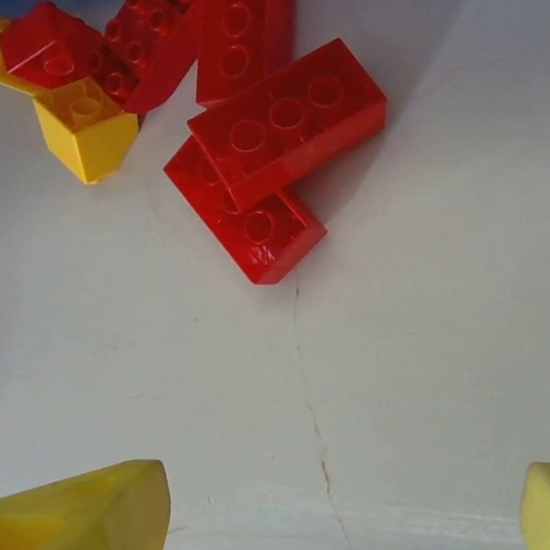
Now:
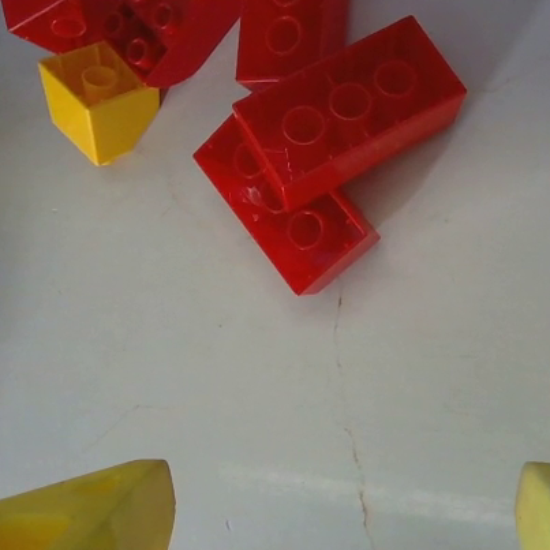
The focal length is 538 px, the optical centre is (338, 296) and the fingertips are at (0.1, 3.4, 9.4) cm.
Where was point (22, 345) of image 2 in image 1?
[26, 349]
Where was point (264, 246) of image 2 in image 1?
[225, 244]
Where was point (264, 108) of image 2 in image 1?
[214, 123]
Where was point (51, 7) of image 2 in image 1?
[42, 50]
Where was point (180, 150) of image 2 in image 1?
[157, 167]
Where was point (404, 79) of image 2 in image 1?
[333, 92]
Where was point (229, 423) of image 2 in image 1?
[208, 408]
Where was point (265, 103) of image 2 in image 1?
[215, 119]
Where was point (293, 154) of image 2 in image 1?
[240, 161]
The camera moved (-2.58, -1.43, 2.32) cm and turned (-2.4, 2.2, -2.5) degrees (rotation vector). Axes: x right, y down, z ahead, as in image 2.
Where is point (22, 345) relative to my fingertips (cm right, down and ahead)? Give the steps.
Same point in image 1: (26, 349)
Lens distortion: small
With the camera's turn undone = (26, 349) rotated by (2.4, -2.2, 2.5) degrees = (-3, 313)
Parallax in y = 313 − 345 = -32 px
Pixels from centre = 313 − 296 = 17 px
Depth = (focal length × move down − pixels from centre × move ahead) ÷ parallax = (538 × (-1.43) − 17 × 2.32) ÷ (-32) = (-769.34 − 39.44) ÷ (-32) = -808.78 ÷ (-32) = 25.3 cm
Right of the camera ≈ -15.1 cm
Down from the camera ≈ 2.4 cm
From the fingertips = (right, down, depth) − fingertips = (-15.1, 2.4, 25.3) − (0.1, 3.4, 9.4) = (-15.2, -1.0, 15.9) cm
Would closing now pinch that exact spot? no
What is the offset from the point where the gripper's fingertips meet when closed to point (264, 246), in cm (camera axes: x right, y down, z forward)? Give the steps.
Same point in image 1: (225, 244)
Lens distortion: small
With the camera's turn undone = (225, 244) rotated by (2.4, -2.2, 2.5) degrees = (206, 215)
Parallax in x = 206 − 264 = -58 px
Pixels from centre = 206 − 338 = -132 px
Depth = (focal length × move right − pixels from centre × move ahead) ÷ parallax = (538 × (-2.58) − (-132) × 2.32) ÷ (-58) = (-1388.04 − (-306.24)) ÷ (-58) = -1081.8 ÷ (-58) = 18.7 cm
Right of the camera = (x − centre x) × depth ÷ focal length = (264 − 338) × 18.7 ÷ 538 = -2.6 cm
Down from the camera = (y − centre y) × depth ÷ focal length = (246 − 296) × 18.7 ÷ 538 = -1.7 cm
From the fingertips = (right, down, depth) − fingertips = (-2.6, -1.7, 18.7) − (0.1, 3.4, 9.4) = (-2.7, -5.1, 9.3) cm
Would closing now pinch that exact spot? no
